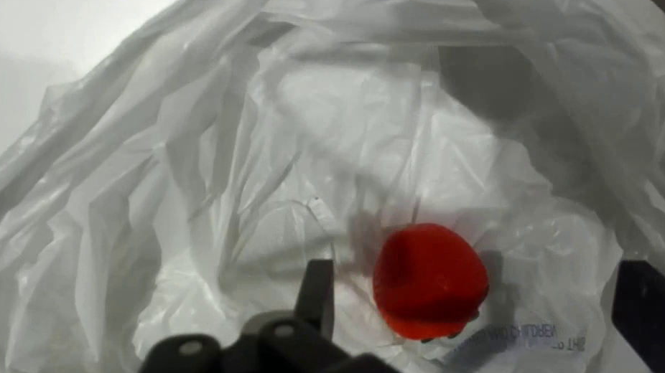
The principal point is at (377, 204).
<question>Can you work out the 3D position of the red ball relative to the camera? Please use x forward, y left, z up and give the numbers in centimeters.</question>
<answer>(19.4, -1.9, -2.9)</answer>
